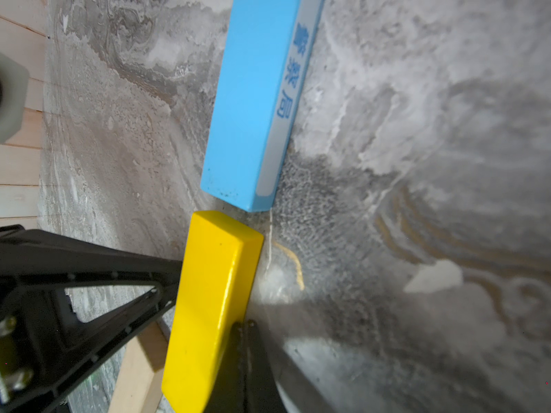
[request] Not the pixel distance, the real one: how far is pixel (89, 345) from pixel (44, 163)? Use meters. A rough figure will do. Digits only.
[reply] 0.36
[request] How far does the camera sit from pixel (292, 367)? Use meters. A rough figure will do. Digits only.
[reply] 0.09
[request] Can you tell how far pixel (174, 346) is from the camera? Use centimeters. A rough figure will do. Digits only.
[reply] 9
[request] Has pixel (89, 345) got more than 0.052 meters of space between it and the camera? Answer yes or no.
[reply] yes
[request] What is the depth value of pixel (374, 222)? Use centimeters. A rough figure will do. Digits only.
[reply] 7
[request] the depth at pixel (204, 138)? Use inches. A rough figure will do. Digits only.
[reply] 4
